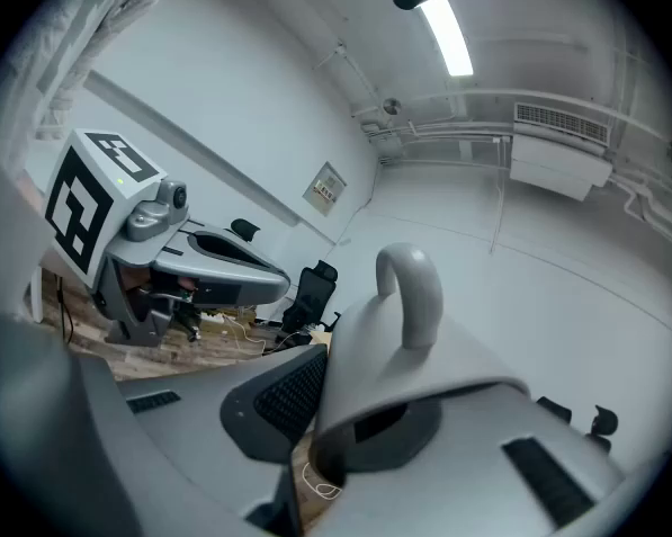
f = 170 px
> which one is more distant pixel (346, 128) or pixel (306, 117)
It's pixel (346, 128).
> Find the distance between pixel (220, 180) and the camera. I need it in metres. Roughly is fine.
I'd say 1.2 m.
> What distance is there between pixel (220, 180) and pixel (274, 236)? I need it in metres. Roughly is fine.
approx 0.8 m
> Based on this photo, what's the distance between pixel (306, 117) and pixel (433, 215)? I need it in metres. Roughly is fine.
It comes to 1.7 m.
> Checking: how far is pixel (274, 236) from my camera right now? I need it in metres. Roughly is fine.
Estimated at 1.7 m.
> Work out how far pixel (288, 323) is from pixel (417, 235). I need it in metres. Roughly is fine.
Somewhere around 1.6 m.
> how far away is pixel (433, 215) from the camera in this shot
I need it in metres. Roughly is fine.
The camera is 1.7 m from pixel (433, 215).
